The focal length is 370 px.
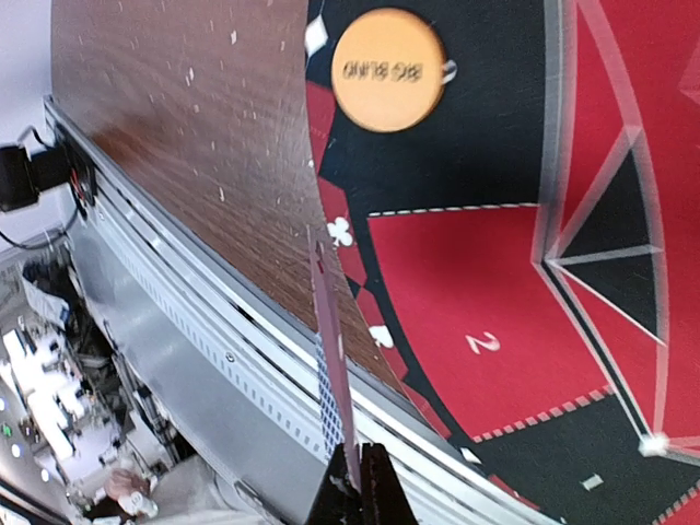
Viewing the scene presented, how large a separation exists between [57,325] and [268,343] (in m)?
0.80

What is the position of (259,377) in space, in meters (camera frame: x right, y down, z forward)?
(-0.080, 0.099, 0.294)

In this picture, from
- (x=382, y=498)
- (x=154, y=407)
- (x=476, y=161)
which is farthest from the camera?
(x=154, y=407)

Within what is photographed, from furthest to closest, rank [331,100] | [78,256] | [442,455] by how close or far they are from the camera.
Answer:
[78,256]
[442,455]
[331,100]

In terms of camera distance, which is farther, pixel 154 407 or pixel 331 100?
pixel 154 407

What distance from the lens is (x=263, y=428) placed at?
0.35 meters

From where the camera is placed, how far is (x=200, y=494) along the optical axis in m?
0.75

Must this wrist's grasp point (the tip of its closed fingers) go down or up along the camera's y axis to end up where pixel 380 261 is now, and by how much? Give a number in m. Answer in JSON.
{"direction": "up", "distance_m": 0.053}

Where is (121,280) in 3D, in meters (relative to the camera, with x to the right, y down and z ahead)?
(-0.329, 0.030, 0.453)

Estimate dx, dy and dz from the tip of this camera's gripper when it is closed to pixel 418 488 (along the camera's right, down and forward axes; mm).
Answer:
(46, 117, 148)

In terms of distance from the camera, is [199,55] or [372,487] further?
[199,55]

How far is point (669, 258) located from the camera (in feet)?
0.32

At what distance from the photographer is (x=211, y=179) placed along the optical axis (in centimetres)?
23.3

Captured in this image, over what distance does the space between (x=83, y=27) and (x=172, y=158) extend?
0.828 feet

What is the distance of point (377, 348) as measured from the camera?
8.02 inches

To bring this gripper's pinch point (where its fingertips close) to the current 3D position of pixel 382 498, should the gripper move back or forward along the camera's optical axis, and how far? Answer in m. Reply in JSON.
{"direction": "back", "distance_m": 0.027}

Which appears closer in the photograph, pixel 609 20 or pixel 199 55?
pixel 609 20

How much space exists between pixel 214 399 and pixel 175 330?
0.10 meters

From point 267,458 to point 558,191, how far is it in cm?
41.5

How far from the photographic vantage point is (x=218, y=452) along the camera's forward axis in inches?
20.79

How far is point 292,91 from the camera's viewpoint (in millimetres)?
166

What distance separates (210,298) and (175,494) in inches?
31.48

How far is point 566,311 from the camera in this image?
5.11 inches

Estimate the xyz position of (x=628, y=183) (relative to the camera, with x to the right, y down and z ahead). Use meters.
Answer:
(0.091, -0.025, 0.099)

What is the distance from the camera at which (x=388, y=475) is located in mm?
73

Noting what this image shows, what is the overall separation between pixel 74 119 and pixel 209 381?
15.52 inches

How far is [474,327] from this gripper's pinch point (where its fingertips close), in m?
0.09
